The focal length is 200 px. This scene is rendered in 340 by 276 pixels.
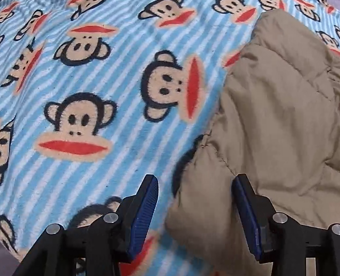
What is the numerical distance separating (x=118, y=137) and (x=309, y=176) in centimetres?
16.5

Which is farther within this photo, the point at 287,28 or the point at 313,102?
the point at 287,28

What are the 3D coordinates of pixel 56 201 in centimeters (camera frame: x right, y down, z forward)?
(-9.3, 5.1, 14.0)

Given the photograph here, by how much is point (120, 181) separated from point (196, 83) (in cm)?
12.4

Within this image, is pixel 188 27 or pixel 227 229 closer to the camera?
pixel 227 229

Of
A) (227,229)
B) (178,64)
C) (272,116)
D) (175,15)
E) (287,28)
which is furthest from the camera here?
(175,15)

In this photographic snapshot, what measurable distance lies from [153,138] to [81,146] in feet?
0.223

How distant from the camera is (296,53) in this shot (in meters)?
0.146

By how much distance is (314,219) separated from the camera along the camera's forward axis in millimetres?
111

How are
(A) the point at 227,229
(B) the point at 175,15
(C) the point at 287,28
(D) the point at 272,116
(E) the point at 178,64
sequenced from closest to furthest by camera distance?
(A) the point at 227,229 → (D) the point at 272,116 → (C) the point at 287,28 → (E) the point at 178,64 → (B) the point at 175,15

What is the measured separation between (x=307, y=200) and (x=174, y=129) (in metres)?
0.131

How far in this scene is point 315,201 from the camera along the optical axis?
0.388 ft

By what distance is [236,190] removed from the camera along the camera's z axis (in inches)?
4.12

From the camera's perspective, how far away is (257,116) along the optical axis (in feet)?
0.422

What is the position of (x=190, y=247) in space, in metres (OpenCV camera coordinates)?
(0.012, 0.073, 0.120)

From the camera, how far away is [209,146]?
128 mm

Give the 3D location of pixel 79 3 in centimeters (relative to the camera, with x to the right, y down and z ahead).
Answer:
(-15.1, -20.6, 24.4)

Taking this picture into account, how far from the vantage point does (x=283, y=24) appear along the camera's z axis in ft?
0.513

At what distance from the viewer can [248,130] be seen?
0.423 ft

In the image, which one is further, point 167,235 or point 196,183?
point 167,235

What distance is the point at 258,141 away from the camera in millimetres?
126

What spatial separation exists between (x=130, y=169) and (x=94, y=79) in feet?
0.332

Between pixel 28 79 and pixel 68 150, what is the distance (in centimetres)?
10.9
